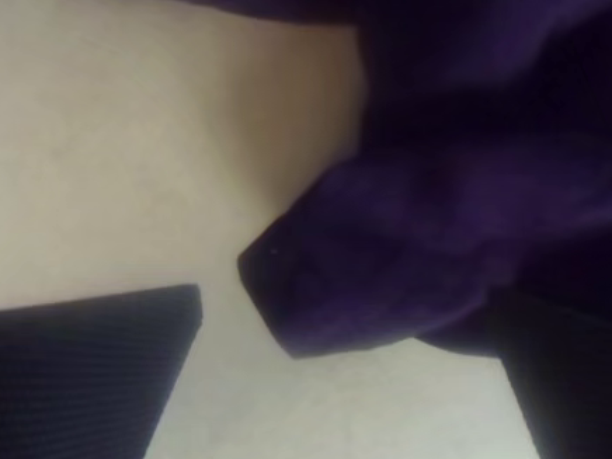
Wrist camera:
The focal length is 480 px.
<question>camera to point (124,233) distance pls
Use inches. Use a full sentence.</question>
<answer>The z-distance from the camera to point (124,233) is 6.8 inches.</answer>
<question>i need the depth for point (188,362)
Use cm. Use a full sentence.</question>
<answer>The range from the camera to point (188,362) is 17.0 centimetres.</answer>
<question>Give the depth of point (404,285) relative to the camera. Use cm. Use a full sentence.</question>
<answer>In this image, the depth of point (404,285) is roughly 10.4 centimetres.</answer>
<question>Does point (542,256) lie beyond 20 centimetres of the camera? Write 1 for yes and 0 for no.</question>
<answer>0</answer>
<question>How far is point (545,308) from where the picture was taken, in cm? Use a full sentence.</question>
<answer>The z-distance from the camera to point (545,308) is 8.0 centimetres.</answer>
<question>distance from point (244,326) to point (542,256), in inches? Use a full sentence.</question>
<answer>The actual distance between point (244,326) and point (542,256) is close to 4.2 inches.</answer>
